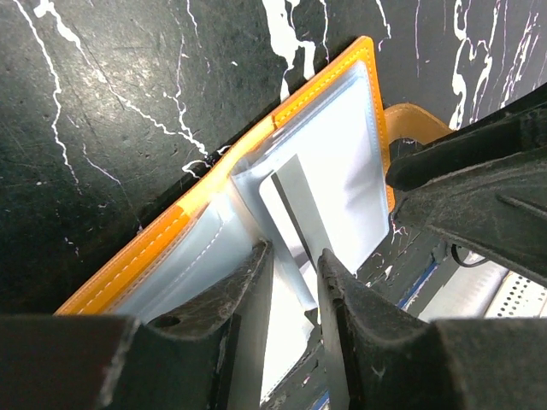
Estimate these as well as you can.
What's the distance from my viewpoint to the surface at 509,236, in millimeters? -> 130
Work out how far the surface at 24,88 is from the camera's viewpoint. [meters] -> 0.079
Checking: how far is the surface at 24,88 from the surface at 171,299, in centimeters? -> 6.8
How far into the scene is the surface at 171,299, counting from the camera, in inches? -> 4.6
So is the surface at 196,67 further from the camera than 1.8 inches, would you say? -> yes
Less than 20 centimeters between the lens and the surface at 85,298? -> yes
